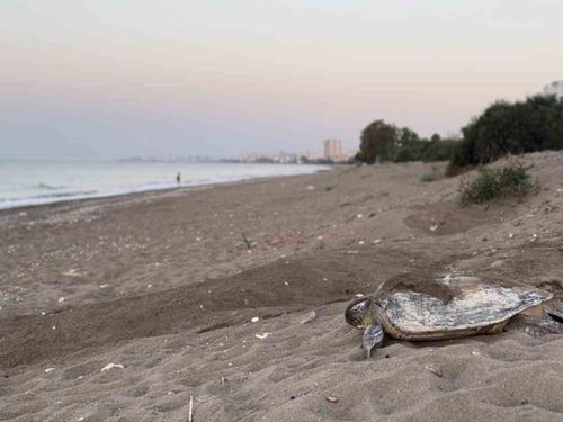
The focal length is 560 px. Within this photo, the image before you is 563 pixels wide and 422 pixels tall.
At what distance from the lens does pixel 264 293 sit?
6.78m

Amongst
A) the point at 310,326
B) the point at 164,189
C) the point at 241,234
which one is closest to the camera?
the point at 310,326

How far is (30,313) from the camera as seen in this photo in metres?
8.03

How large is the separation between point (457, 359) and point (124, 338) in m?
3.75

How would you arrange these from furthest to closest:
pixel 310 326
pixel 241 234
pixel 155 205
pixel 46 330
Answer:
pixel 155 205, pixel 241 234, pixel 46 330, pixel 310 326

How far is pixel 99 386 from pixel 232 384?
125 cm

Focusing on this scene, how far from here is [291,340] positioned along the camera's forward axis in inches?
195

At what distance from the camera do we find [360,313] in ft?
15.3

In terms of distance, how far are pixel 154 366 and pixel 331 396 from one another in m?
2.20

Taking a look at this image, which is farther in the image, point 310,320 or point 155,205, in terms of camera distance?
point 155,205

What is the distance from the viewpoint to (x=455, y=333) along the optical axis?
13.3 feet

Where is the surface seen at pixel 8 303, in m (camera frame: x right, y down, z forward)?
(-4.14, 1.40, 8.69)

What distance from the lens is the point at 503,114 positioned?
69.1 feet

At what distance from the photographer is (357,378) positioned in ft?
11.5

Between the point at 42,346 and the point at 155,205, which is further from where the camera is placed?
the point at 155,205

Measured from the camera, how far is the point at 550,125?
21.4 meters

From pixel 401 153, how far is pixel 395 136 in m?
12.3

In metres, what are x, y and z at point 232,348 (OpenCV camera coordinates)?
(-0.44, 1.23, 5.04)

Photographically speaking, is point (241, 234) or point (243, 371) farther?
point (241, 234)

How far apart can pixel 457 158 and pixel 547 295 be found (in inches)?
731

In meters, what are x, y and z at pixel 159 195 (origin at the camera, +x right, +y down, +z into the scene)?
(-7.74, -1.00, 35.94)

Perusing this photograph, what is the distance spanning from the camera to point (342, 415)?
10.2 feet

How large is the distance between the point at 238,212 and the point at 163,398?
53.9ft
